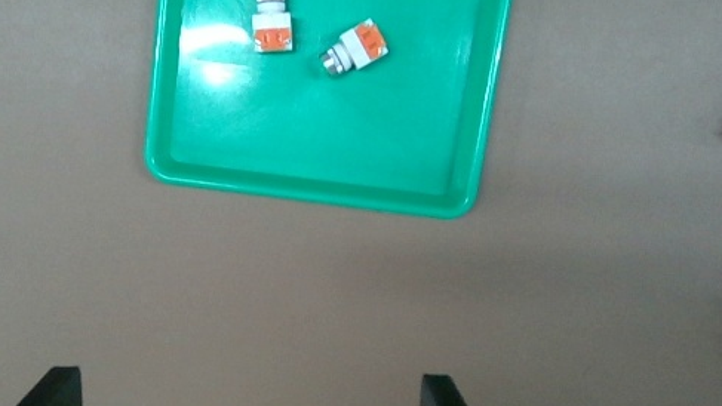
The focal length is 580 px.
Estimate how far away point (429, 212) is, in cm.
58.3
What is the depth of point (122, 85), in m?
0.593
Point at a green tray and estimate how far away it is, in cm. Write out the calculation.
Position in the image: (387, 135)
Edge pixels: (155, 50), (493, 92)
Size in the image = sqrt((493 - 155)^2 + (92 - 50)^2) = 341 px
Actual size ≈ 33.4 cm
Depth = focal length * actual size / size in the image = 580 * 33.4 / 341 = 56.8 cm
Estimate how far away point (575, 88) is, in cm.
58.4
